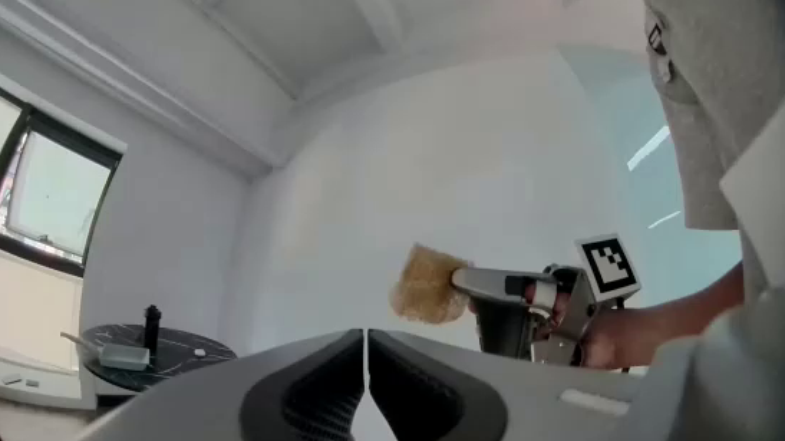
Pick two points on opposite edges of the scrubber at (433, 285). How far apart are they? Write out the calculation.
True span ≈ 8.2 cm
Endpoints: (421, 322), (445, 252)
Span in pixels = √((445 − 421)² + (322 − 252)²) = 74 px
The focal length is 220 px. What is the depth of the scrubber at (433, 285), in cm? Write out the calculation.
Depth = focal length × true span ÷ span in pixels = 220 × 8.2 ÷ 74 = 24.4 cm
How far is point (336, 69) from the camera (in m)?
1.918
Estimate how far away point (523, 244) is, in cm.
72.8
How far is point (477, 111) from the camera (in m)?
1.006
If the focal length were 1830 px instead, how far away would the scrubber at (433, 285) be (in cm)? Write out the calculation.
Depth = focal length × true span ÷ span in pixels = 1830 × 8.2 ÷ 74 = 202.8 cm
